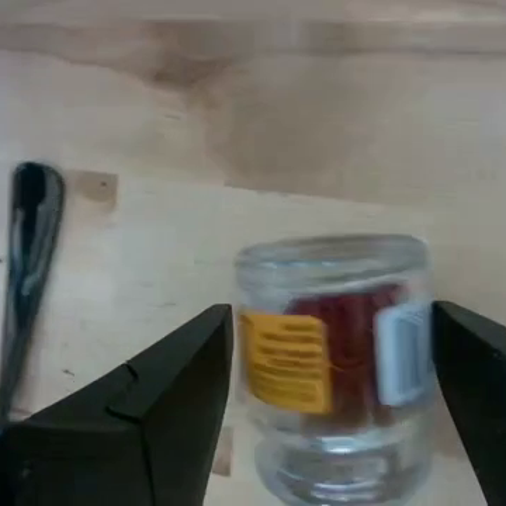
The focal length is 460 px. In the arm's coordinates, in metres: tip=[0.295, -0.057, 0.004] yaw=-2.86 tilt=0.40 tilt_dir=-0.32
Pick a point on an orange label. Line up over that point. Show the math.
Orange label: pixel (286, 338)
Where the gripper would land: (341, 328)
Gap right in the image ≈ -0.002 m
Gap up in the image ≈ 0.007 m (as if seen from straight overhead; perspective puts the point's pixel below the landing spot)
Image right, in the arm's axes = (cos(yaw), sin(yaw)) = (cos(-2.86), sin(-2.86)) = (-0.961, -0.278)
Image up, in the arm's axes = (-sin(yaw), cos(yaw)) = (0.278, -0.961)
Move = gap right · image right + gap up · image up = -0.002 · (-0.961, -0.278) + 0.007 · (0.278, -0.961) = (0.004, -0.006) m
New position = tip + move = (0.295, -0.057) + (0.004, -0.006) = (0.299, -0.063) m
Distance to move = √(0.004² + (-0.006)²) = 0.007 m
Lined up before moving (within 0.02 m)? 0.007 < 0.02, so yes
